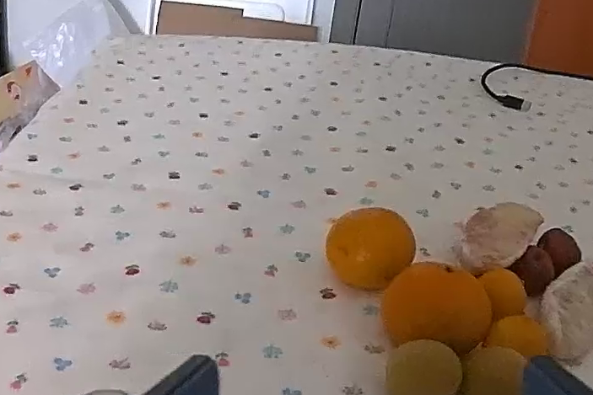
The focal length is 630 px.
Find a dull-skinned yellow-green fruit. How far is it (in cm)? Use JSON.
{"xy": [424, 367], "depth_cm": 22.2}
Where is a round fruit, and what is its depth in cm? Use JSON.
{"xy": [439, 302], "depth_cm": 23.9}
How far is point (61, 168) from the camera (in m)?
0.325
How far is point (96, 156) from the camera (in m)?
0.344
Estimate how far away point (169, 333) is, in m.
0.238
